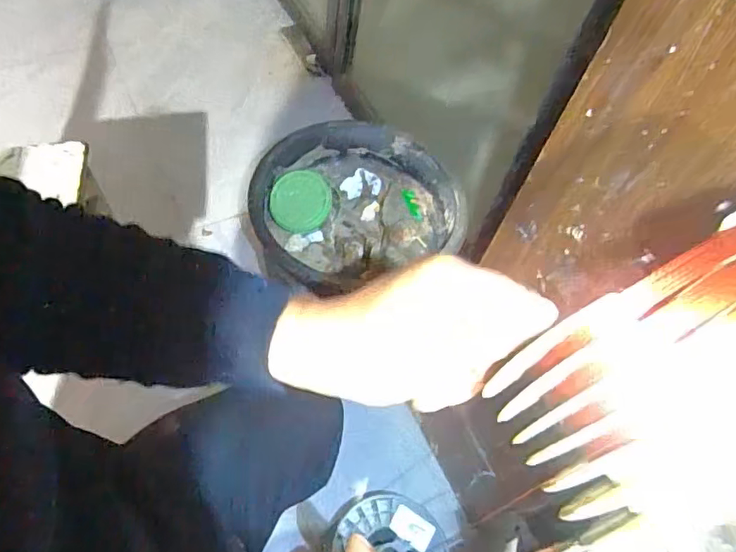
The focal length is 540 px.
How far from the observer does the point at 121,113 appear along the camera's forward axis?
1522 mm

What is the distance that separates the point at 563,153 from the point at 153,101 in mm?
1351

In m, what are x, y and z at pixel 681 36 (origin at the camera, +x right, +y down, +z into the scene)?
(0.225, -0.173, 0.409)

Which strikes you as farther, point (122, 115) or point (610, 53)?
point (122, 115)

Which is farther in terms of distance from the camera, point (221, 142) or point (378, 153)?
point (221, 142)

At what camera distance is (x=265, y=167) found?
2.985 ft

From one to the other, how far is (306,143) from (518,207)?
447 millimetres

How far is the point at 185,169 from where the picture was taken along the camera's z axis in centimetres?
156.2

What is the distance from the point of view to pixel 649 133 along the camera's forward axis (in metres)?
0.457

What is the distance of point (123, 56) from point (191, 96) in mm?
225

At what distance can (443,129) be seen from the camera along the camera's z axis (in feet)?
5.742

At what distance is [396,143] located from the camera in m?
0.954

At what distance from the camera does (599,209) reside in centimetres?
53.0

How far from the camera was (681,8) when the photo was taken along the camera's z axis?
0.402m

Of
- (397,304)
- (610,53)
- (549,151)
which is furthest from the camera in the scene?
(549,151)

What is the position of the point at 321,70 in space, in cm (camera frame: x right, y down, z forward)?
(-15.0, -65.1, 172.0)

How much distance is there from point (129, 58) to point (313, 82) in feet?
1.791

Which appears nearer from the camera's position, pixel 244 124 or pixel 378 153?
pixel 378 153

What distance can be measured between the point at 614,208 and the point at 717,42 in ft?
0.528

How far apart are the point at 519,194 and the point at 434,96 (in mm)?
1255

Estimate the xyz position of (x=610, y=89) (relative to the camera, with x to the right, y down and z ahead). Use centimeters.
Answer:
(20.4, -15.8, 47.3)

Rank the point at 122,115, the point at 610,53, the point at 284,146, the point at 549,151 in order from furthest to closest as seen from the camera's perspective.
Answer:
1. the point at 122,115
2. the point at 284,146
3. the point at 549,151
4. the point at 610,53

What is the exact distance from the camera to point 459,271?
0.899ft
